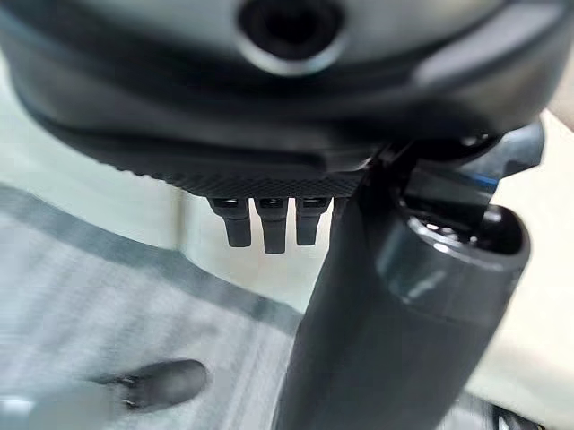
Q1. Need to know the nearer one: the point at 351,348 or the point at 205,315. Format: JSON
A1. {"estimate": "point at 351,348"}

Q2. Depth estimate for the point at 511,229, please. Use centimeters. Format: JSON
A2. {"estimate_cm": 6.1}

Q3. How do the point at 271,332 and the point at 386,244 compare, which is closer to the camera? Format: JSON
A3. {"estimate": "point at 386,244"}

